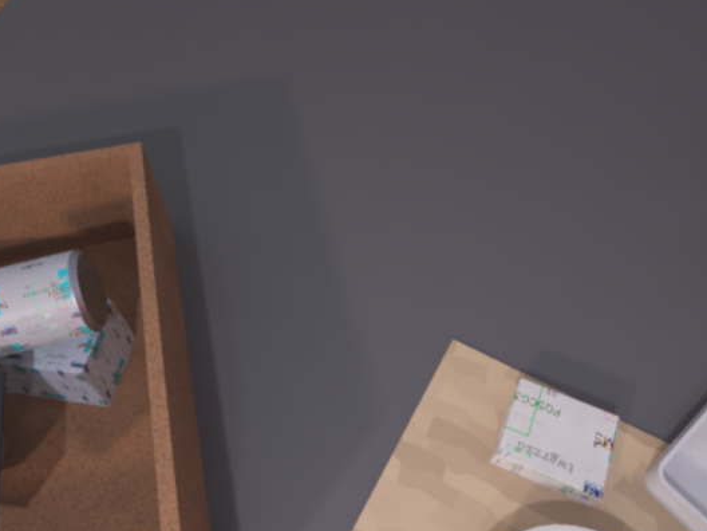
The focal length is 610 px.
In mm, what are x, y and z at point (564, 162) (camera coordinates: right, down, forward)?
(245, -119, 713)

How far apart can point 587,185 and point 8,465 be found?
643 millimetres

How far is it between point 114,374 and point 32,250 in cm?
18.0

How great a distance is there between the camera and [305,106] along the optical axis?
2.488ft

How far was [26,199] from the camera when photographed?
1.833 ft

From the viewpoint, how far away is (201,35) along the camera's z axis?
83.2cm

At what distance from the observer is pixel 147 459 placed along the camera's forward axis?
1.670 ft

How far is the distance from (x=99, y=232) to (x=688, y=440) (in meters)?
0.59

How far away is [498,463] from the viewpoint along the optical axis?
0.51 metres

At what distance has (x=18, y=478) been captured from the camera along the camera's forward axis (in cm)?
49.8

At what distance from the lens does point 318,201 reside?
2.211ft

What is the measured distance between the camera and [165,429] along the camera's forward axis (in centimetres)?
40.5

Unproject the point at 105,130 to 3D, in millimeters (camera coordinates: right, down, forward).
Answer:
(-298, -161, 729)

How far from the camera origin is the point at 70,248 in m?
0.63

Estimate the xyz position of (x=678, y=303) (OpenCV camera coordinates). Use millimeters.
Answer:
(325, 38, 609)

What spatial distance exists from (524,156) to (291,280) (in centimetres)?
31.7
